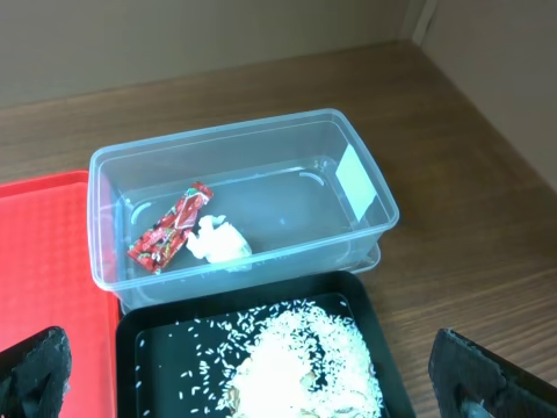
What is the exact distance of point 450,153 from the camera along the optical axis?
0.602 meters

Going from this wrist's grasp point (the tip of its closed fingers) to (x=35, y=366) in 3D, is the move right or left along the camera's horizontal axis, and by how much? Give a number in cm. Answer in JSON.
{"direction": "left", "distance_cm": 4.5}

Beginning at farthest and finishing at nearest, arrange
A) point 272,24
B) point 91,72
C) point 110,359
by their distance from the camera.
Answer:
point 272,24, point 91,72, point 110,359

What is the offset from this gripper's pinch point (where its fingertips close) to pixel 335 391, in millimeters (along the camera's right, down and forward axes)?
(66, 152, 295)

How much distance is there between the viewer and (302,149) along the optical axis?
52.1 centimetres

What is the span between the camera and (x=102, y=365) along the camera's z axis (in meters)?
0.386

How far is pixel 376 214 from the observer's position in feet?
1.417

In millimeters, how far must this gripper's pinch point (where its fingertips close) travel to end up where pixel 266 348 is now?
336

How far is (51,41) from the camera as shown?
21.34 inches

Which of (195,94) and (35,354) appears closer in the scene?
(35,354)

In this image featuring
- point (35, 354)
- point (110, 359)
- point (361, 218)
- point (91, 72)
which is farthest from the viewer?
point (91, 72)

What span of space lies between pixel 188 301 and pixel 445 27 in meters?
0.653

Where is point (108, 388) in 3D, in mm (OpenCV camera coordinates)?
(-175, 185, 374)

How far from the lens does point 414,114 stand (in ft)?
2.125

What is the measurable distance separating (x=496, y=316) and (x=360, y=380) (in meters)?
0.183

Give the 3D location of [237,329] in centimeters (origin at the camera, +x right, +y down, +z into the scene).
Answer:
(-4.6, 13.4, 41.9)

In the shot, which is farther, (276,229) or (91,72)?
(91,72)

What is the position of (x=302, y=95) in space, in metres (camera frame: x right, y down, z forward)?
(0.040, -0.195, 0.654)

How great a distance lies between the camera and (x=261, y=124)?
0.464 meters

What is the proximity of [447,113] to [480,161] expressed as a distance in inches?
4.32

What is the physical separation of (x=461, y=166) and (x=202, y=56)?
18.10 inches

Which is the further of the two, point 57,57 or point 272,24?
point 272,24

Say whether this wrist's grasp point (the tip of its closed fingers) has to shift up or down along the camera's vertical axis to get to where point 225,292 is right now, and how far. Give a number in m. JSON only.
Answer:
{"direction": "down", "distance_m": 0.057}

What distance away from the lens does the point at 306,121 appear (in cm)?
48.1

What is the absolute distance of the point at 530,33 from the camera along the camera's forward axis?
56.0cm

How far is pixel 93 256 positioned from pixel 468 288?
426mm

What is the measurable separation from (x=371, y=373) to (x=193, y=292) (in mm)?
208
